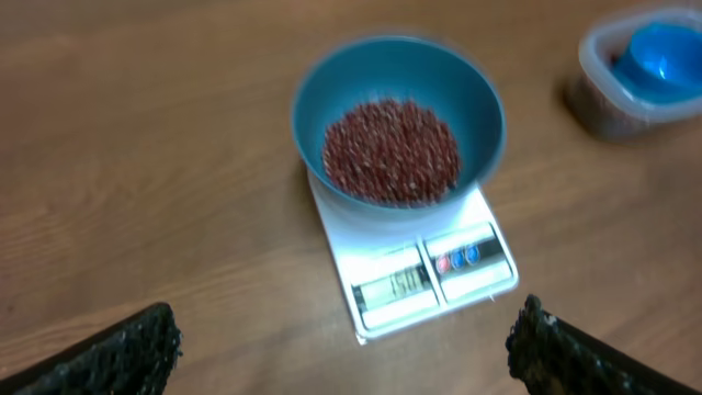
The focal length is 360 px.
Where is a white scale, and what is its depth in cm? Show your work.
Pixel: (425, 262)
Opposite edges: (334, 258), (489, 209)
Size in pixels = √((489 − 334)² + (258 − 209)²) = 163 px
Real size ≈ 15.4 cm
Depth = focal length × real size ÷ size in pixels = 360 × 15.4 ÷ 163 = 34.0 cm
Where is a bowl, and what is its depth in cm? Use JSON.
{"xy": [400, 67], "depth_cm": 33.5}
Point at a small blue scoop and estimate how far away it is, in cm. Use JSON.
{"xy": [656, 47], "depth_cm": 38.5}
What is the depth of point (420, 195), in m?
0.306
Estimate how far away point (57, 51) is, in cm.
44.1
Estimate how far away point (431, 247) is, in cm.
32.0
